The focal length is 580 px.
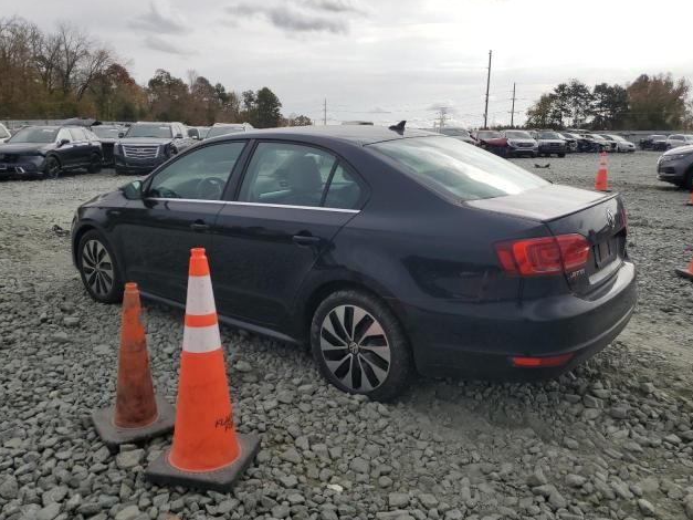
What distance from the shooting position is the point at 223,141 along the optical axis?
3990 millimetres

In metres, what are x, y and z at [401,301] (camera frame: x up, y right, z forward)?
(-0.21, 0.28, 2.94)

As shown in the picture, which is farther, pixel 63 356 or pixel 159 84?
pixel 159 84

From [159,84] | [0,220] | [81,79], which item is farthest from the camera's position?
[159,84]

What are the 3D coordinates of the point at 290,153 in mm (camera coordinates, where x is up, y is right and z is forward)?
(670, -354, 3640)

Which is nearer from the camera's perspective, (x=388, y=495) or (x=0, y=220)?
(x=388, y=495)

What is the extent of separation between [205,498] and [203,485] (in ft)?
0.17

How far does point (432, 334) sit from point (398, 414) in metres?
0.52

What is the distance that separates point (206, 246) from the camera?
12.5 ft

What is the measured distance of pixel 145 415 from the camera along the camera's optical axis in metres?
2.88

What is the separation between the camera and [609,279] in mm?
3143

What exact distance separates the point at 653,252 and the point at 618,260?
12.7 feet

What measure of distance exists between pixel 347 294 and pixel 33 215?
799 cm

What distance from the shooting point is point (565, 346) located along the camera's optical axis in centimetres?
274

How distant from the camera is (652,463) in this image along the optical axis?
2.78m

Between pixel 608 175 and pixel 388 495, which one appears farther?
pixel 608 175

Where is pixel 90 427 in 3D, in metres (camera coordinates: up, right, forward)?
(-0.85, -1.31, 2.95)

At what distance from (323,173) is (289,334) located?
3.26 feet

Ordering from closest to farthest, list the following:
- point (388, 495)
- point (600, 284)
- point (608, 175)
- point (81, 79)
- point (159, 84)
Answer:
point (388, 495)
point (600, 284)
point (608, 175)
point (81, 79)
point (159, 84)

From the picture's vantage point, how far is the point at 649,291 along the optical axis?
5.29 meters

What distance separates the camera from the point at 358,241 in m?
3.09

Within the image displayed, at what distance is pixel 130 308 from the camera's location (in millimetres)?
2791

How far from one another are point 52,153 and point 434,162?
49.0 ft
